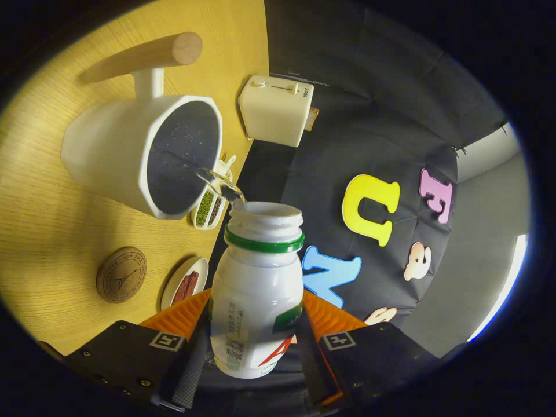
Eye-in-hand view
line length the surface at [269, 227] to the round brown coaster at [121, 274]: 20 centimeters
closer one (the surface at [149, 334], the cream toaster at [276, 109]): the surface at [149, 334]
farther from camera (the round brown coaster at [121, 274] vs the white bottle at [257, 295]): the round brown coaster
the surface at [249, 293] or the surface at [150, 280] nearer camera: the surface at [249, 293]
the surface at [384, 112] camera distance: 70 centimeters
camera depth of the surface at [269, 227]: 8 centimeters
